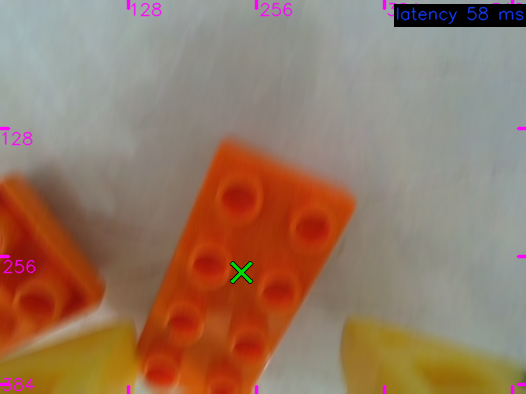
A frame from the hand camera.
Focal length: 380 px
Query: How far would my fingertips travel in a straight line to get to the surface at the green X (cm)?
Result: 2.1 cm.
